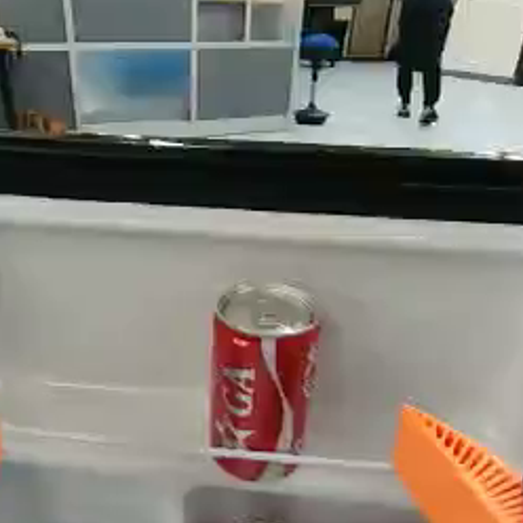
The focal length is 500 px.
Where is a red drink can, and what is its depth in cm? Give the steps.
Pixel: (264, 325)
Edges: (259, 452), (268, 283)
Size in pixels = sqrt((268 - 259)^2 + (452 - 283)^2) = 169 px
True size ≈ 9.1 cm
Depth = focal length * true size / size in pixels = 500 * 9.1 / 169 = 26.9 cm
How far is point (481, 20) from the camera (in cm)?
677.7
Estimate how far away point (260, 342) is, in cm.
24.2
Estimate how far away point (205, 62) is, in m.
3.619
